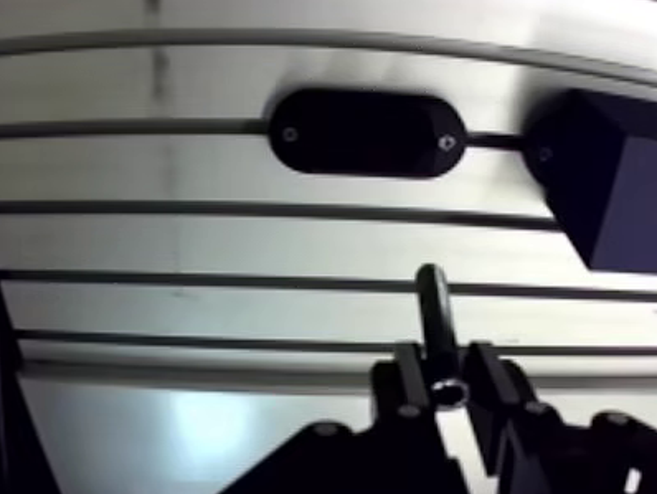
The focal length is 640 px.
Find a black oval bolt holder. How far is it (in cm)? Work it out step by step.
Pixel: (363, 133)
Opposite edges: (266, 127), (469, 137)
Size in pixels = sqrt((469 - 266)^2 + (137 - 127)^2) = 203 px
Actual size ≈ 10.6 cm
Depth = focal length * actual size / size in pixels = 640 * 10.6 / 203 = 33.4 cm
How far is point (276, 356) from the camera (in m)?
0.423
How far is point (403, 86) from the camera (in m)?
0.315
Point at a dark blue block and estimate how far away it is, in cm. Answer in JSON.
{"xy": [641, 175], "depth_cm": 26.9}
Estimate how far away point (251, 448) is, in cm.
45.8
